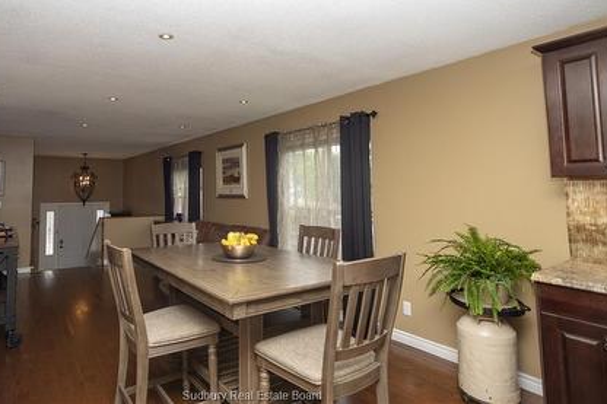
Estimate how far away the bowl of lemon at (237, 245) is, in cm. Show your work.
Edge pixels: (220, 242), (258, 242)
Actual span ≈ 27.4 cm
Span in pixels = 258 − 220 = 38 px
Focal length ≈ 380 px
Distance = focal length × actual span ÷ span in pixels = 380 × 27.4 ÷ 38 = 274.0 cm
